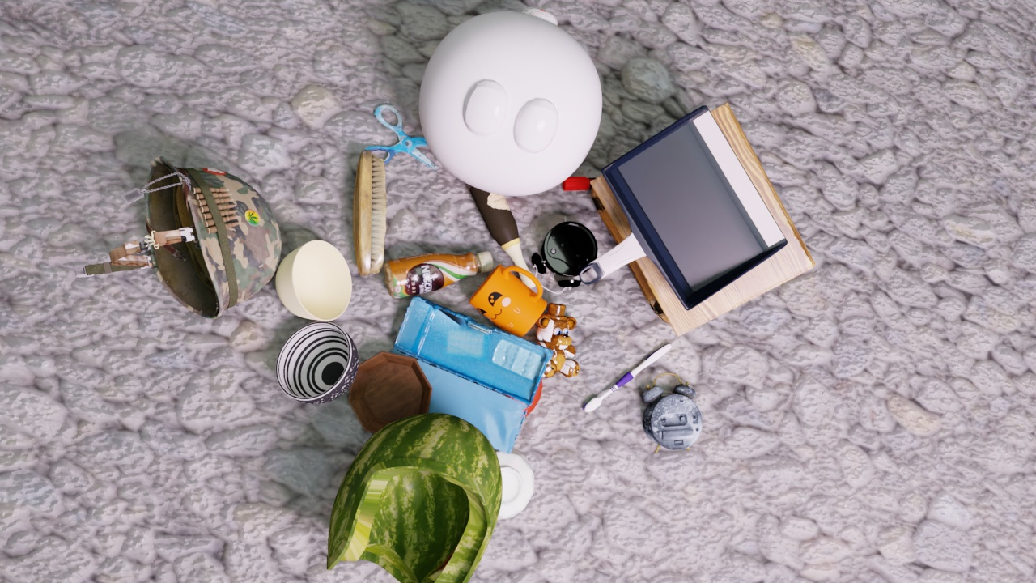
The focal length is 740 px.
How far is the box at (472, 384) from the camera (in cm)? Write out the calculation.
Edge pixels: (394, 347), (533, 403)
Physical size ~ 22.8 cm
Size in pixels = sqrt((533 - 394)**2 + (403 - 347)**2) = 150 px
Distance from the camera = focal length * physical size / size in pixels = 740 * 22.8 / 150 = 112.5 cm
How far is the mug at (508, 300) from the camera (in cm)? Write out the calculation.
Edge pixels: (487, 277), (538, 319)
Physical size ~ 10.1 cm
Size in pixels = sqrt((538 - 487)**2 + (319 - 277)**2) = 66 px
Distance from the camera = focal length * physical size / size in pixels = 740 * 10.1 / 66 = 113.2 cm
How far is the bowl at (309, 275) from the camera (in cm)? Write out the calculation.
Edge pixels: (316, 239), (316, 321)
Physical size ~ 12.0 cm
Size in pixels = 321 - 239 = 82 px
Distance from the camera = focal length * physical size / size in pixels = 740 * 12.0 / 82 = 108.3 cm
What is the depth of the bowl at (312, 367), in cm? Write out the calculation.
Edge pixels: (277, 362), (359, 362)
Physical size ~ 12.1 cm
Size in pixels = 359 - 277 = 82 px
Distance from the camera = focal length * physical size / size in pixels = 740 * 12.1 / 82 = 109.2 cm
